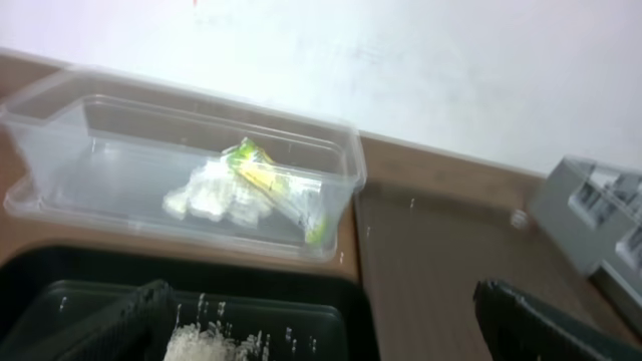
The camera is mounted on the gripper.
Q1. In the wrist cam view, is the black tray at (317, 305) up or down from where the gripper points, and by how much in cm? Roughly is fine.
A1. Down: 16 centimeters

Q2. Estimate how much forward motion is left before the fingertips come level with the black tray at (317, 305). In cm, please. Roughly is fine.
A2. 15 centimeters

